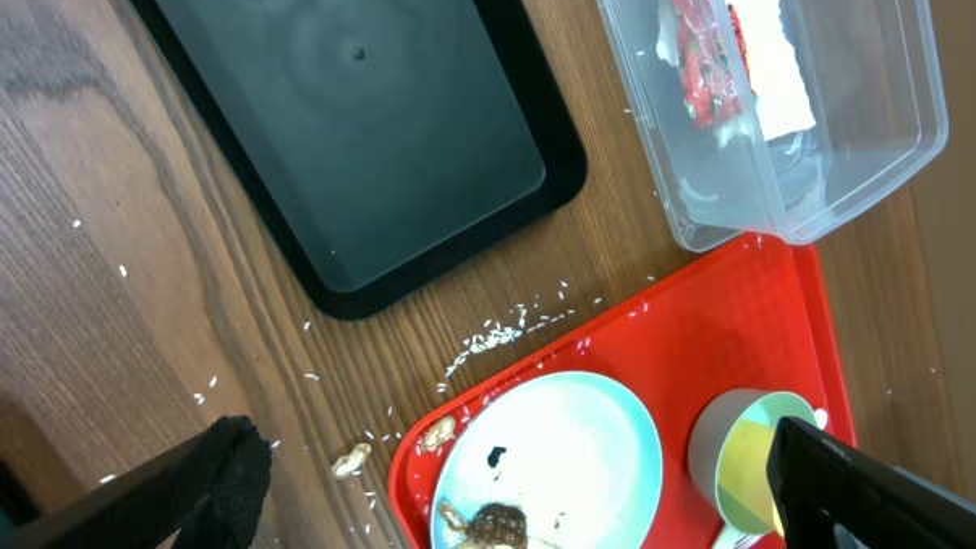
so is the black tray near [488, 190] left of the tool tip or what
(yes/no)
Yes.
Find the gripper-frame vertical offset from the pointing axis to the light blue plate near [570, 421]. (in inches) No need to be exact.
Down 8 in.
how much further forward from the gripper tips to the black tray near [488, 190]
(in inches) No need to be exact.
Approx. 11 in.
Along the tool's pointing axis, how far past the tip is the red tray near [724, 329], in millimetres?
Approx. 307 mm.
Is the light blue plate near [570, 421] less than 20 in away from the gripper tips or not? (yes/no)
Yes.
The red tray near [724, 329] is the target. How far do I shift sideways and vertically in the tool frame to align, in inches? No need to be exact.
Right 7 in; down 7 in.
